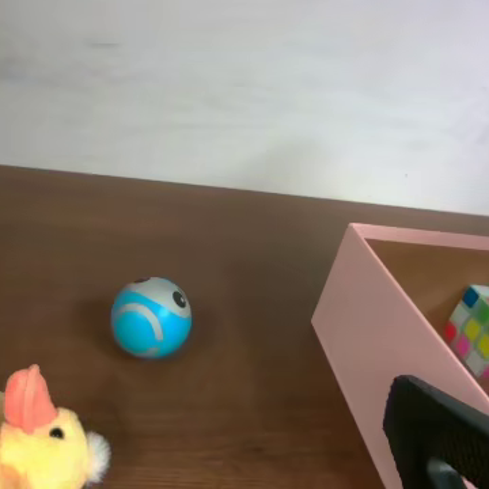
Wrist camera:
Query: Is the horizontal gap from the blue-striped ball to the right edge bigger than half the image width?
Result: yes
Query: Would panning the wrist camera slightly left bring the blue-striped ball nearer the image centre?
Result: yes
